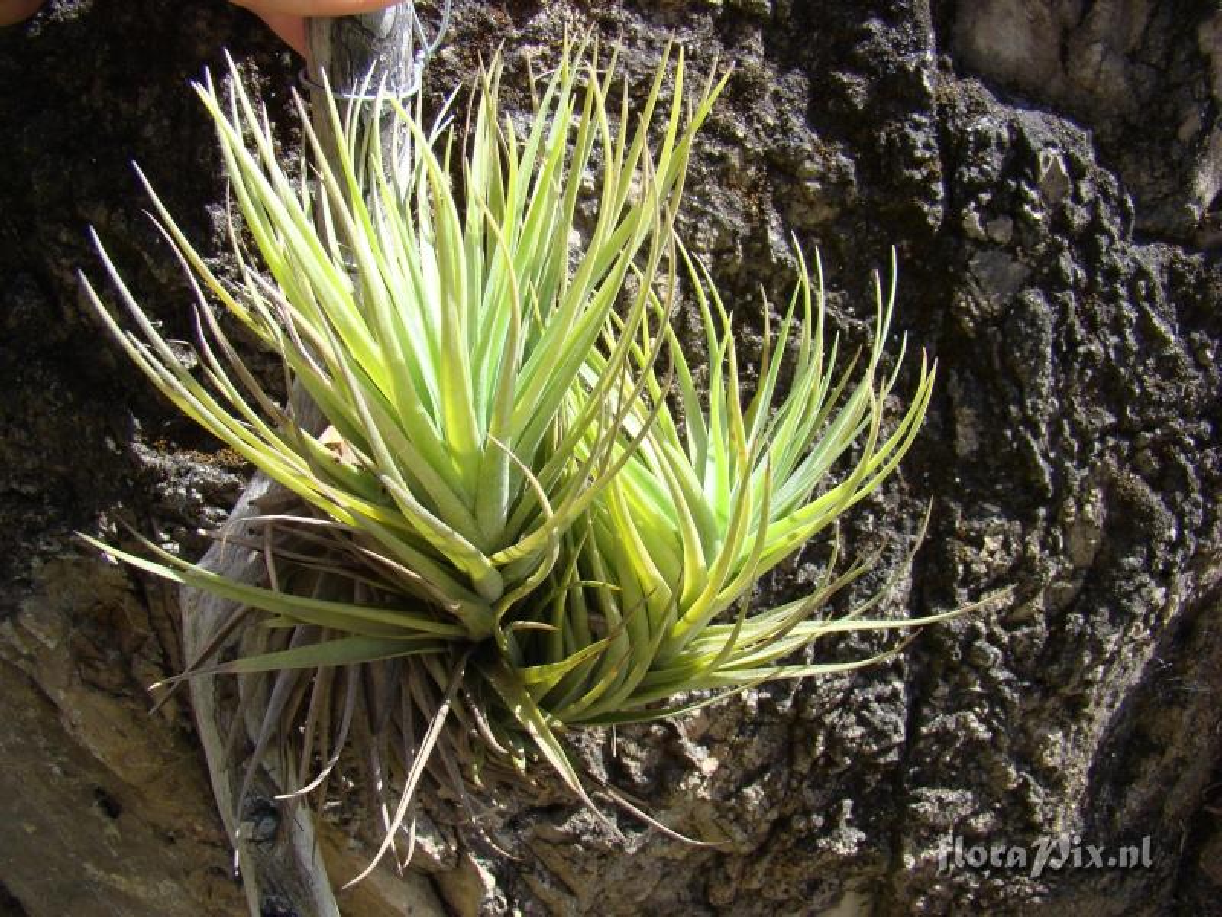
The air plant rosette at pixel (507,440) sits 47 cm from the camera.
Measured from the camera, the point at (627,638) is 50 cm away.
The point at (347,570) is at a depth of 50 cm.
